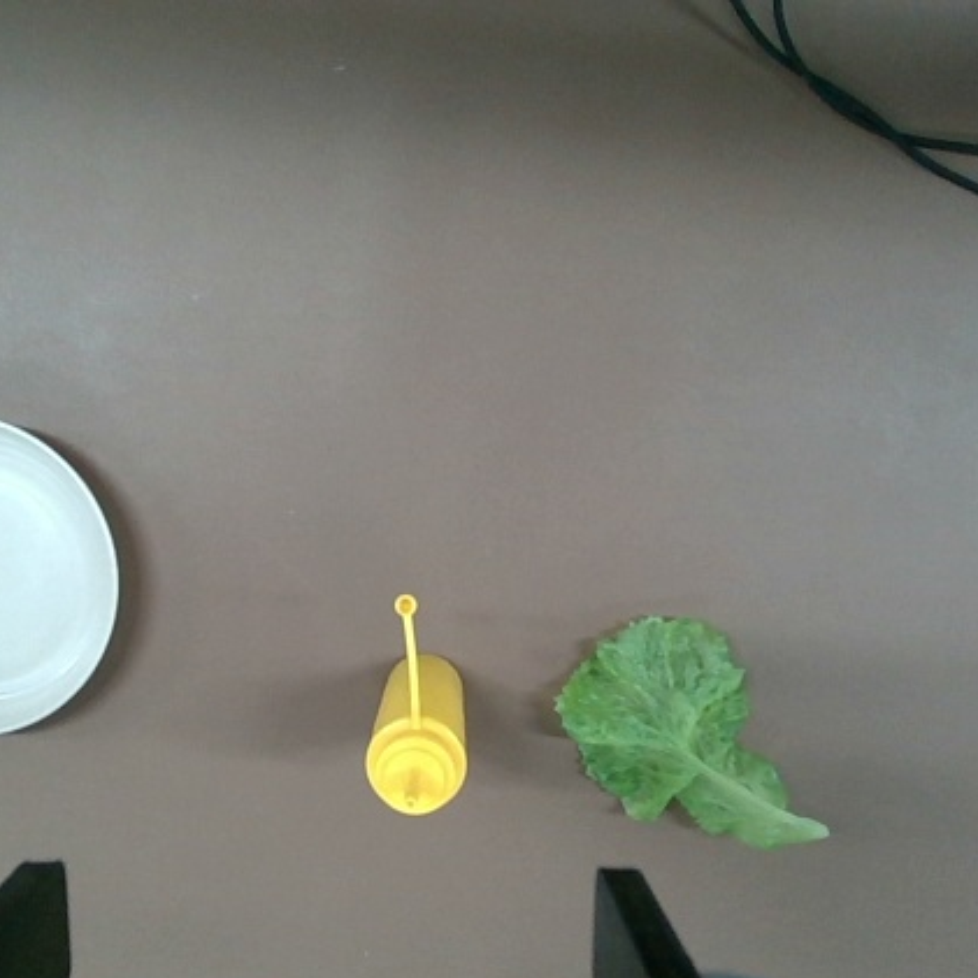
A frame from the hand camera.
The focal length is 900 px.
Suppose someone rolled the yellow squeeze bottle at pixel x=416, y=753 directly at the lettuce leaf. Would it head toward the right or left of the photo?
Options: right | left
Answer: right
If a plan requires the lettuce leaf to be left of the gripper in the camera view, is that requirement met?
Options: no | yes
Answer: no
